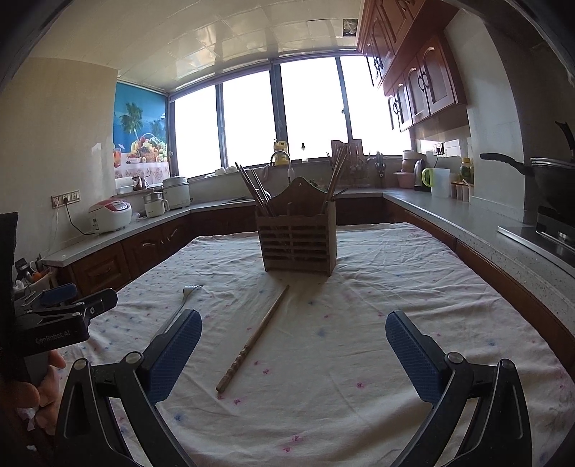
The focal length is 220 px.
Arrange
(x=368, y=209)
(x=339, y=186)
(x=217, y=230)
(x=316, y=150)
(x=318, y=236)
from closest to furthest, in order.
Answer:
(x=318, y=236), (x=368, y=209), (x=217, y=230), (x=339, y=186), (x=316, y=150)

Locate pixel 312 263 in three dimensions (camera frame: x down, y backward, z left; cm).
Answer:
(3.2, -42.2, -3.8)

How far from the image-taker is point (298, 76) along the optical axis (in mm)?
1788

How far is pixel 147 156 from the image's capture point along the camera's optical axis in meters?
1.82

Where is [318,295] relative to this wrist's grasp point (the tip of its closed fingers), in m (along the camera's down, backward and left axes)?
(0.042, -0.221, -0.041)

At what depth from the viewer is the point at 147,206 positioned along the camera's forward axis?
4.736 feet

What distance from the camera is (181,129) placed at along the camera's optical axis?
7.011ft

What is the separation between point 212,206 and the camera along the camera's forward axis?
156.6 cm

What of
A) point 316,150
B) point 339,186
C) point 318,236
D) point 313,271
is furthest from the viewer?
point 316,150

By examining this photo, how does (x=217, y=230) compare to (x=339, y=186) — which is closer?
(x=217, y=230)

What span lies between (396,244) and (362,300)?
0.27m

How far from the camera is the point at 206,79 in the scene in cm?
185.7

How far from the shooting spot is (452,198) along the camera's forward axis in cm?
92.7

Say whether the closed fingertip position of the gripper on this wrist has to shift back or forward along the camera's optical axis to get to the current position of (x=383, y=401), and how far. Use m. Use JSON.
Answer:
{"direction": "forward", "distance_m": 0.019}

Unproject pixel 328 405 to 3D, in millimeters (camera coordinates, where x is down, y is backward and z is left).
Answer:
(141, -157, -32)

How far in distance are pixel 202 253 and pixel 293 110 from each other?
6.310 ft

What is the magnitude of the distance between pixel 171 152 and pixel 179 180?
2.420ft

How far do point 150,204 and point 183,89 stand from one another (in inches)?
64.91

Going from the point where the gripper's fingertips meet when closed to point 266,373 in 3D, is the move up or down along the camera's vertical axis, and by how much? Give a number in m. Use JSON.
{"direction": "down", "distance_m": 0.096}

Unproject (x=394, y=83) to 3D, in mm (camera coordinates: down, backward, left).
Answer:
(-1283, -1252, -804)

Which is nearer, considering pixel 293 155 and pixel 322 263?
pixel 322 263

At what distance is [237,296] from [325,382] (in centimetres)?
22.6

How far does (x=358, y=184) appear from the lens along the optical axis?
1706mm

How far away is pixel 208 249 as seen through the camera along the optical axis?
2.143ft

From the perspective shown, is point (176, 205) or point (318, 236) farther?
point (176, 205)

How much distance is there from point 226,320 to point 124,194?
1.82 metres

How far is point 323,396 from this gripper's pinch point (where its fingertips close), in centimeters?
11.2
